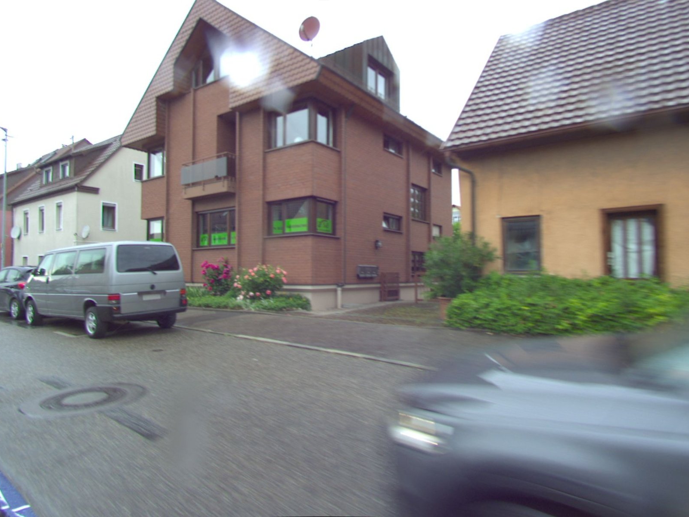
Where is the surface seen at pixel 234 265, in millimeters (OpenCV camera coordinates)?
(-3835, 220, 14726)

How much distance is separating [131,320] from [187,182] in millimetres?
8412

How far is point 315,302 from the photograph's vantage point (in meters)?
13.0

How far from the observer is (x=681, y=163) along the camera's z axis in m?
7.94

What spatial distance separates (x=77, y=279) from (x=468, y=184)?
886 centimetres

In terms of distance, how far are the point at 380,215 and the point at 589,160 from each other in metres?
8.13

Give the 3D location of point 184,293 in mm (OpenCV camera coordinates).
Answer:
(-3482, 744, 9232)

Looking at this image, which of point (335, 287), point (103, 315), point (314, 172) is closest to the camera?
point (103, 315)

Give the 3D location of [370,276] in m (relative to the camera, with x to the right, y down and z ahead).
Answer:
(0.89, 0.62, 15.14)

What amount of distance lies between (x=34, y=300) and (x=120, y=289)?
12.3ft

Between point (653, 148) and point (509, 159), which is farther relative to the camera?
point (509, 159)

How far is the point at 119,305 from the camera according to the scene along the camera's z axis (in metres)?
8.17

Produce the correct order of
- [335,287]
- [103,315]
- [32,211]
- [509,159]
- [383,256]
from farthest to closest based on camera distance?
[32,211]
[383,256]
[335,287]
[509,159]
[103,315]

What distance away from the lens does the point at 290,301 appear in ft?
43.0

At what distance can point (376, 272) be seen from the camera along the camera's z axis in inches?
611

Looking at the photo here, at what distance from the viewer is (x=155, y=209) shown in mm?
17633

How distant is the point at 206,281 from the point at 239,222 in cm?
354

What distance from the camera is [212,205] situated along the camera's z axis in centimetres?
1552

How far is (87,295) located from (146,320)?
1.27 meters

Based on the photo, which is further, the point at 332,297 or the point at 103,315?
the point at 332,297

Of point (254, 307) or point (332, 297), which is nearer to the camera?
point (254, 307)

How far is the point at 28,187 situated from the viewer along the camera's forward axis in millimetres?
30537

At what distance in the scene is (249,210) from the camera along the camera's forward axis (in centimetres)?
1432
